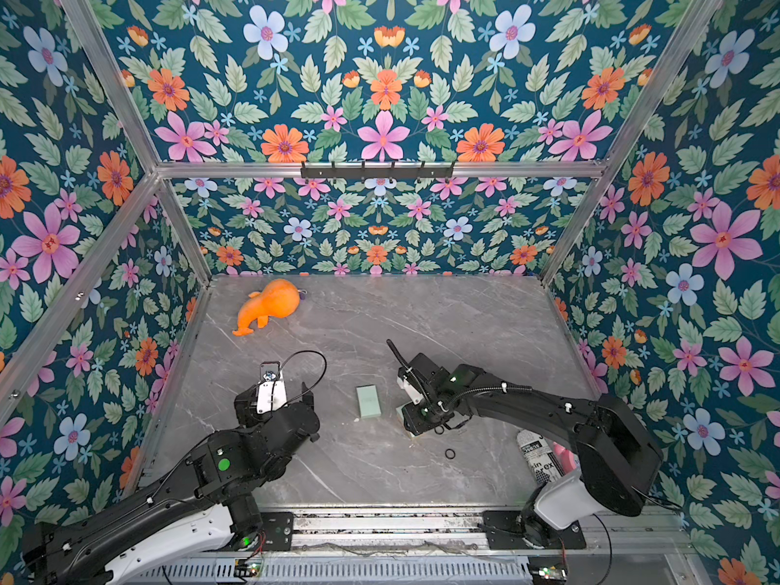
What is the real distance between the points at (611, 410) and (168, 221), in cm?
113.1
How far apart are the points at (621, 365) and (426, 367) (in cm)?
61.0
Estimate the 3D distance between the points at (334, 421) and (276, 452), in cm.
40.1
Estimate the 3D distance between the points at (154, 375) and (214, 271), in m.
0.417
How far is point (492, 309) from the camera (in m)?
1.146
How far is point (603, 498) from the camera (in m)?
0.464
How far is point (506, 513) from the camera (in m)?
0.769
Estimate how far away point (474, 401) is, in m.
0.587
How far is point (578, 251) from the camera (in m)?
1.102
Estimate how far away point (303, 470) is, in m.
0.845
